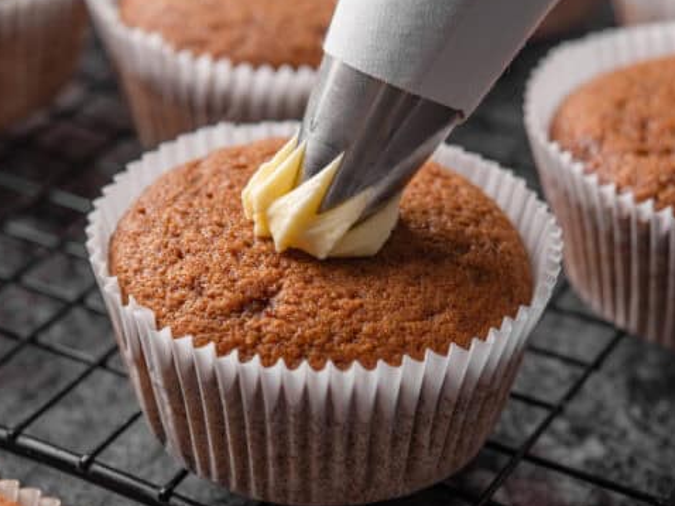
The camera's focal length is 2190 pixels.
The Euclidean distance from the metallic nozzle at pixel x=369, y=133 to the cupcake at pixel x=317, y=325 measures 3.0 centimeters.
Straight-line distance, the cupcake top at pixel x=304, y=291 to the white paper liner at pixel x=329, y=402: 1.7 centimeters.
From the lens, the cupcake at pixel x=317, y=325 is about 32.2 centimeters away.
Between the spot at x=647, y=366 and the white paper liner at pixel x=329, y=402, the more distant from the lens is the spot at x=647, y=366.
Looking through the camera, the metallic nozzle at pixel x=369, y=133 is about 31.2 centimeters away.
As far as I can tell, the cupcake top at pixel x=304, y=291 is 32.6 centimeters from the camera.
